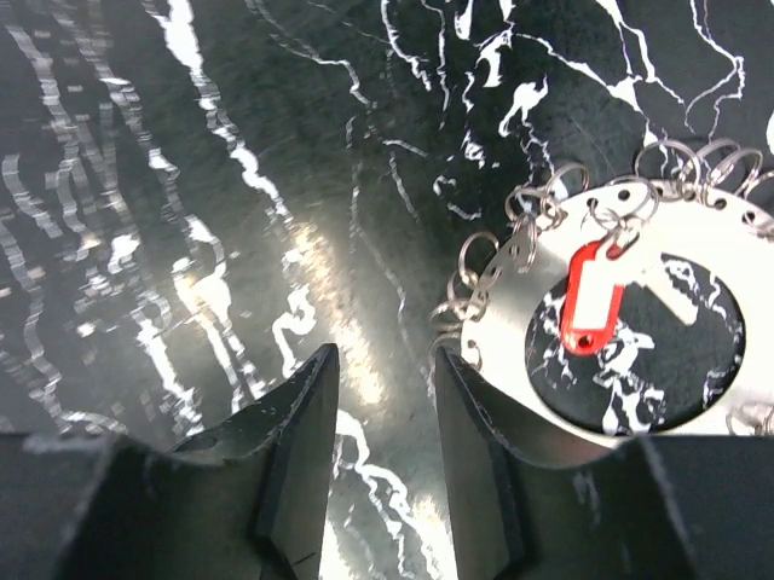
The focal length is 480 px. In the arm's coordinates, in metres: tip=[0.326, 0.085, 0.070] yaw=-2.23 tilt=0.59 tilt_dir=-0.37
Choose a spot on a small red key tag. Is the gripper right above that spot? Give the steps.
Small red key tag: at (595, 295)
Spot straight below the gripper: (414, 297)
Error right in the picture: about 0.075 m
Error up in the picture: about 0.004 m
Picture right, in the arm's axes = (cos(yaw), sin(yaw)) = (cos(-2.23), sin(-2.23)) = (-0.612, -0.790)
Picture up, in the arm's axes = (-sin(yaw), cos(yaw)) = (0.790, -0.612)
Move = error right * picture right + error up * picture up = 0.075 * (-0.612, -0.790) + 0.004 * (0.790, -0.612) = (-0.043, -0.062) m
Goal = tip + move = (0.326, 0.085) + (-0.043, -0.062) = (0.283, 0.023) m
Length of the move = sqrt((-0.043)^2 + (-0.062)^2) = 0.075 m
Lined up (within 0.02 m)? 0.075 >= 0.02, so no
